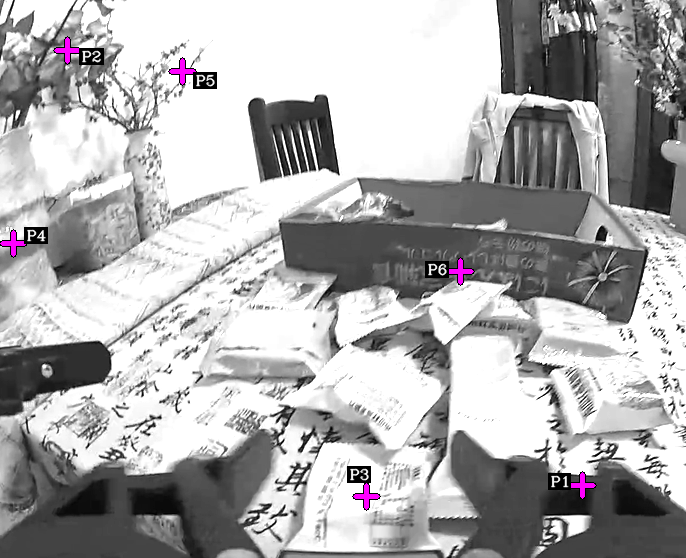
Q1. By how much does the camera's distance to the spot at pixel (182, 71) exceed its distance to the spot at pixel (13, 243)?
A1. approximately 43.1 cm

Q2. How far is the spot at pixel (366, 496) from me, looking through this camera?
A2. approximately 17.1 cm

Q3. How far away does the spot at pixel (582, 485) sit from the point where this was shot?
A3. approximately 6.8 cm

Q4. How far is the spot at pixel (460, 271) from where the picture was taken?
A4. approximately 33.5 cm

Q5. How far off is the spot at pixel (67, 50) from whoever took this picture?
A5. approximately 36.1 cm

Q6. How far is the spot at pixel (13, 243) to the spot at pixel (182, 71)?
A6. approximately 60.3 cm

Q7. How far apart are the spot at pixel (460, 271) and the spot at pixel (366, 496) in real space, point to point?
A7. approximately 21.3 cm

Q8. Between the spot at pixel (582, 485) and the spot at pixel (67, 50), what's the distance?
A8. approximately 57.9 cm

